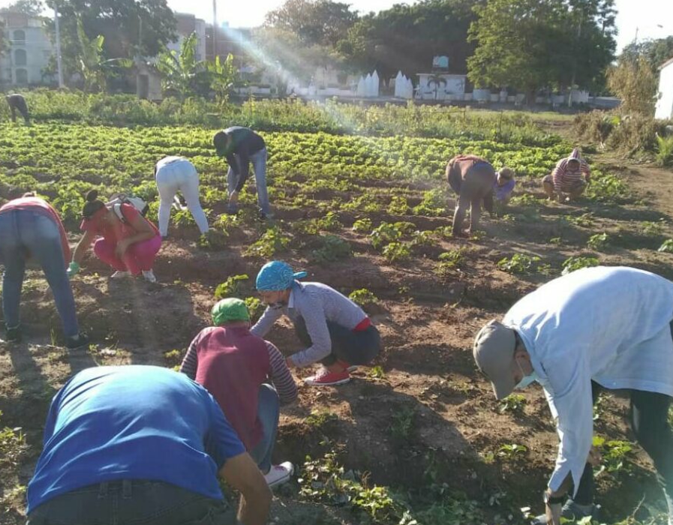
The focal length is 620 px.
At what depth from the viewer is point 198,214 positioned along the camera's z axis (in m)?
7.55

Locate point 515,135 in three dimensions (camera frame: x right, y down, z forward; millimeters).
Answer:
(5569, -3965, 19462)

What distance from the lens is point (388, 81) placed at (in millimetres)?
55430

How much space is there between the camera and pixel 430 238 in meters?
8.27

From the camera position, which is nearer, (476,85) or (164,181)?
(164,181)

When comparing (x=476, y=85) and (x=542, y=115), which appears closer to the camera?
(x=542, y=115)

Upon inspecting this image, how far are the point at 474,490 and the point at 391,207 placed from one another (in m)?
6.49

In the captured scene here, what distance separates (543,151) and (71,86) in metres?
45.8

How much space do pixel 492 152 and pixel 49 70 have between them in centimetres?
4841

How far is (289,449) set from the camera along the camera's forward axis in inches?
159

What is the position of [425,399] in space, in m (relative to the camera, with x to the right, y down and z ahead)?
(0.65, 1.00, 4.53)

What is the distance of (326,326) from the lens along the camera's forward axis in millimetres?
4052

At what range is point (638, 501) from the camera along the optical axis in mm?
3612

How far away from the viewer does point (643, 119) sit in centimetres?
1798

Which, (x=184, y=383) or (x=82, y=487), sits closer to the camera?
(x=82, y=487)

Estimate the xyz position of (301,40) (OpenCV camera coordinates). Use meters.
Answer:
(-3.21, -20.22, 56.47)

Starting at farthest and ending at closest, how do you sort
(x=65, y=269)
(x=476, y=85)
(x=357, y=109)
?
(x=476, y=85) > (x=357, y=109) > (x=65, y=269)

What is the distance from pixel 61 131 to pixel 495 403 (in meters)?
17.6

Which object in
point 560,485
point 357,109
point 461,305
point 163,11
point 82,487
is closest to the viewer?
point 82,487

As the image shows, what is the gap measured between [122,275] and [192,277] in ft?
2.50

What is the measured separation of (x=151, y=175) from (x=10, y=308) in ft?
24.0

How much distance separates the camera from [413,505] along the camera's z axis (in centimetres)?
365

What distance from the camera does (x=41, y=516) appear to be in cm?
180
